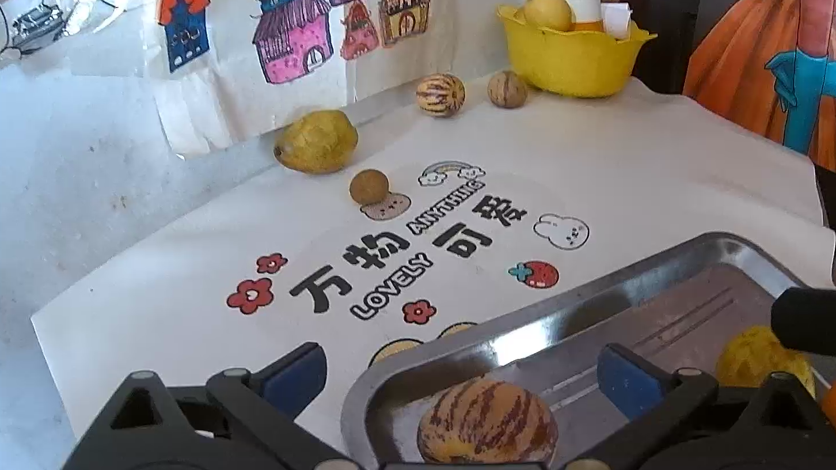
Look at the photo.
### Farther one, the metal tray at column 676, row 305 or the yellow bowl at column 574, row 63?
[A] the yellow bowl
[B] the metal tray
[A]

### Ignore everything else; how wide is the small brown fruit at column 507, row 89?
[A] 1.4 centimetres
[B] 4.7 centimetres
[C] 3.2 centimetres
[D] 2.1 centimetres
[B]

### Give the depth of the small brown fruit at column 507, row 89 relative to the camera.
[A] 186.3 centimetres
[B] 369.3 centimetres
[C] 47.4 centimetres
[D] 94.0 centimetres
[C]

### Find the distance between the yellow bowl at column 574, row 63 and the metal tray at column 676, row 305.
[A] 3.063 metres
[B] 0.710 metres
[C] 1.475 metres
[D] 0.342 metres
[D]

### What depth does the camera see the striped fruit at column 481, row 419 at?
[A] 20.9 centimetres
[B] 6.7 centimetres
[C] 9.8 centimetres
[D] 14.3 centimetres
[D]

